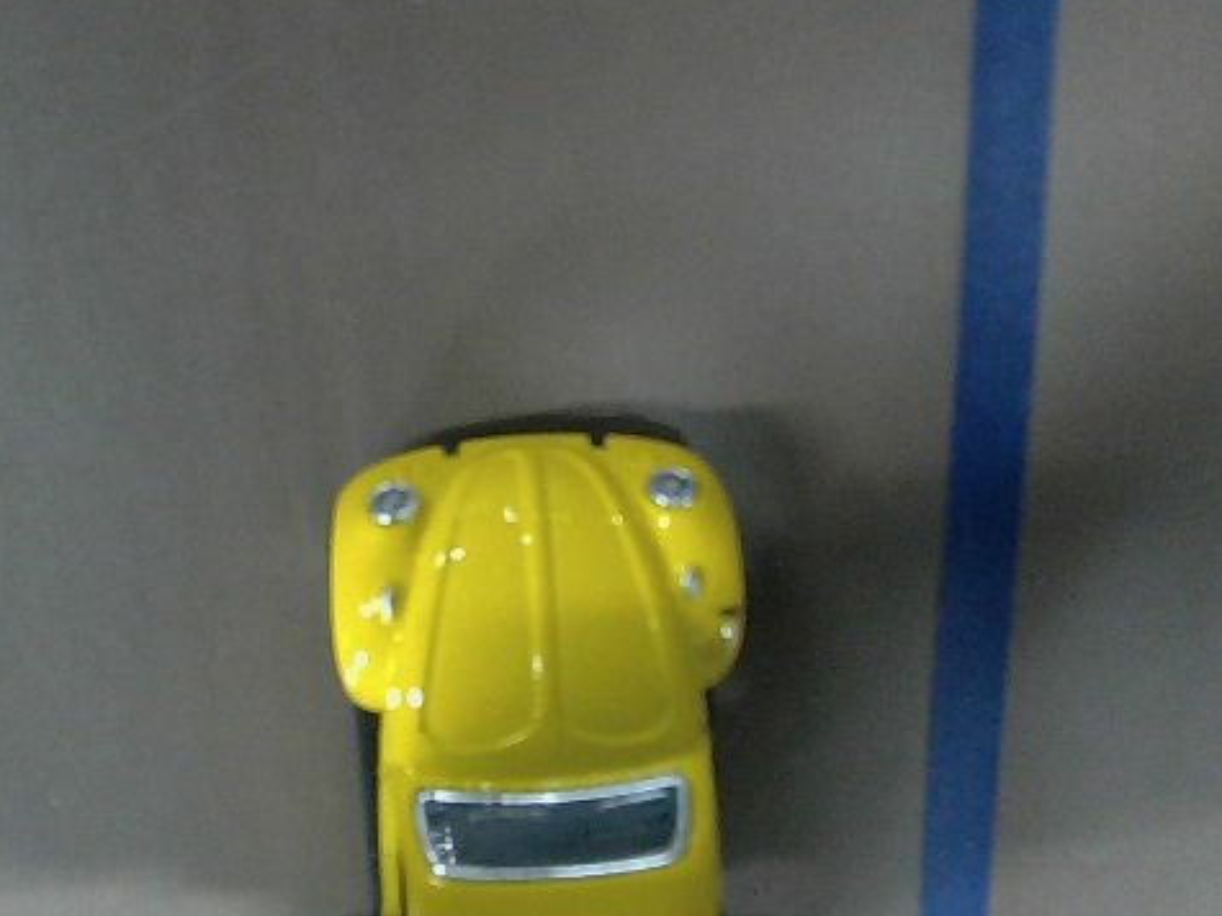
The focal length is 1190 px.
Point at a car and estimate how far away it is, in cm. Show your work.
Location: (536, 603)
Edge pixels: (376, 792), (713, 792)
Size in pixels = 713 - 376 = 337 px
True size: about 3.7 cm
Depth = focal length * true size / size in pixels = 1190 * 3.7 / 337 = 13.1 cm
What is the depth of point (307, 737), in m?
0.162
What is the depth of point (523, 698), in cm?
13.0
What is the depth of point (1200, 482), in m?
0.157
